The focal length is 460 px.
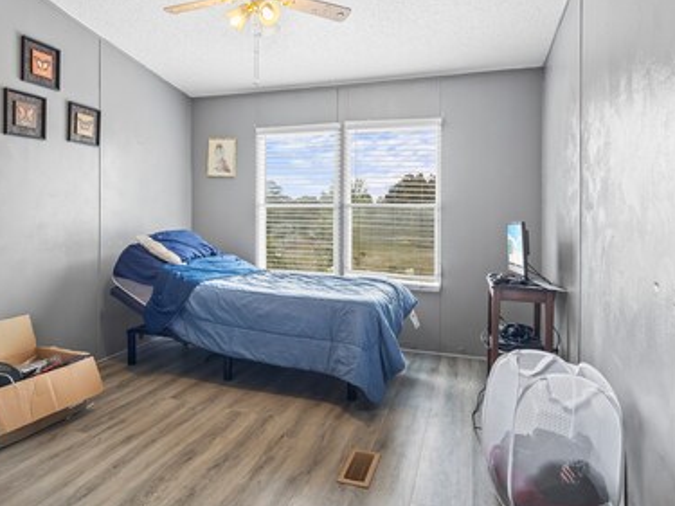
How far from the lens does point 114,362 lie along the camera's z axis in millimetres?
3859

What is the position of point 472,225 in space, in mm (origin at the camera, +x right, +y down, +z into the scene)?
(1276, -289, 4558)

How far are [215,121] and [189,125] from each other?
1.05 ft

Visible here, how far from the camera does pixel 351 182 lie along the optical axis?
15.9 ft

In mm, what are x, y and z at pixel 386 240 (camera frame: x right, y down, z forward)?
(474, -157, 4828)

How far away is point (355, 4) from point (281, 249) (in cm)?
278

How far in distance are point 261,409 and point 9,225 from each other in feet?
7.02

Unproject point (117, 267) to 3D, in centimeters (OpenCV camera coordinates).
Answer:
(-194, 11, 382)

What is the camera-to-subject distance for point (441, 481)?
2.39 meters

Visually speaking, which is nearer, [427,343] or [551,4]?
[551,4]

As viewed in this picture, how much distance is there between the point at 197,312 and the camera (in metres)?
3.54

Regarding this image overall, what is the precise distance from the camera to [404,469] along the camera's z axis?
2.49 metres

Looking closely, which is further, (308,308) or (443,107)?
(443,107)

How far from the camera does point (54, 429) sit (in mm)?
2639

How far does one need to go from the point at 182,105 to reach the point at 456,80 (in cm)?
300

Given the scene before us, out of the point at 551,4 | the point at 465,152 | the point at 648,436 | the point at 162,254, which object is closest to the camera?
the point at 648,436

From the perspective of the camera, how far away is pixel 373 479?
2.37 metres

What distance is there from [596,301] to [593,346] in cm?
24

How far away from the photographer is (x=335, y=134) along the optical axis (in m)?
4.83

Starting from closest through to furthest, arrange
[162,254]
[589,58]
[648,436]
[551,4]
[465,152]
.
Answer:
[648,436], [589,58], [551,4], [162,254], [465,152]

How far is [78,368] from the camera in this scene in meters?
2.75

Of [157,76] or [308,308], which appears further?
[157,76]

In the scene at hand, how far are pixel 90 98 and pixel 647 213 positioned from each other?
12.7ft
